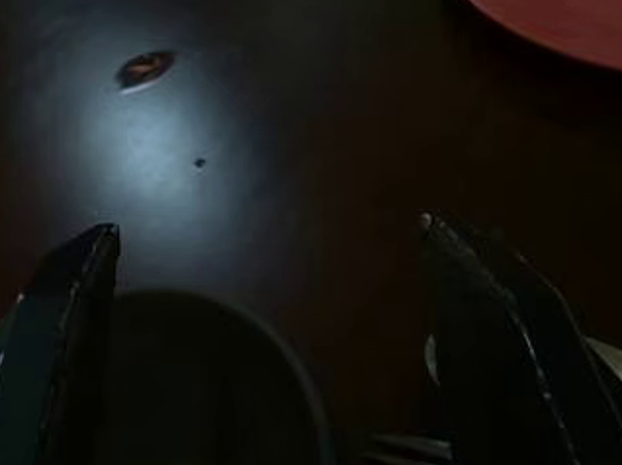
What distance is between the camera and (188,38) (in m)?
0.38

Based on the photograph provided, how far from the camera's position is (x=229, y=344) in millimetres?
214

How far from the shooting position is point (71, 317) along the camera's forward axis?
0.08m

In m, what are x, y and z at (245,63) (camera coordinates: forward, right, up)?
(0.361, -0.030, 0.078)

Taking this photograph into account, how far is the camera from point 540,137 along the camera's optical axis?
11.66 inches

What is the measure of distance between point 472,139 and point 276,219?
0.08 m

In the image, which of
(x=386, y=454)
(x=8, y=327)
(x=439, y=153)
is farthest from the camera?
(x=439, y=153)

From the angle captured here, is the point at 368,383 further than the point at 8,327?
Yes

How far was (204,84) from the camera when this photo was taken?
1.179 feet

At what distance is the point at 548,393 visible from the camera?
0.08m

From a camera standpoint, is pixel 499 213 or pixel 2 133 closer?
pixel 499 213

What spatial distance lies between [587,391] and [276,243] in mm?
220

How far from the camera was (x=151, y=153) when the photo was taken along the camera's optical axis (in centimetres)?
34.2

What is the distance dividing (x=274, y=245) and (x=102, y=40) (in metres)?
0.17

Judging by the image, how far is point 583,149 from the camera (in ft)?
0.95

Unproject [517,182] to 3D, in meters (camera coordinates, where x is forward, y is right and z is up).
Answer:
(0.287, 0.070, 0.018)

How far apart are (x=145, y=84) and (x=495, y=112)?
162 mm

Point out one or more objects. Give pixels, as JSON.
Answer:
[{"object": "small dark bowl", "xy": [192, 430]}]
